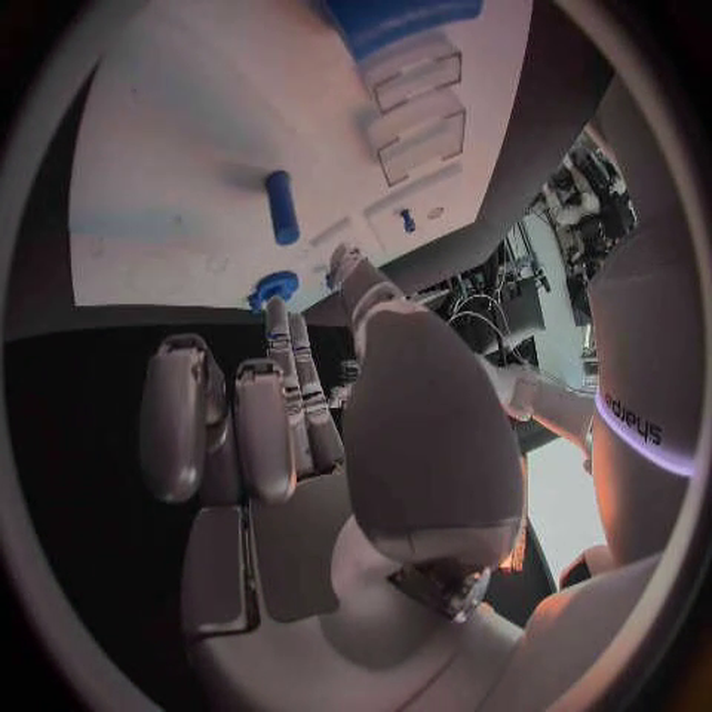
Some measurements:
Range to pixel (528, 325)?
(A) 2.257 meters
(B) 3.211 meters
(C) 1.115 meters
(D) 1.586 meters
(C)

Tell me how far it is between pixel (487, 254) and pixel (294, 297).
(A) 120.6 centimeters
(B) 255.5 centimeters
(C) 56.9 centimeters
(C)

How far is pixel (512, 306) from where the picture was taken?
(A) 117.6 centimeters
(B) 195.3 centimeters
(A)

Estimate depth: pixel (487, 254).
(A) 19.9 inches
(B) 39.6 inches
(A)

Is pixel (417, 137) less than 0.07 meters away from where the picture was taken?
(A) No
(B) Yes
(A)

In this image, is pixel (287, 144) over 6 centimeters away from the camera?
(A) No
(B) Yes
(B)

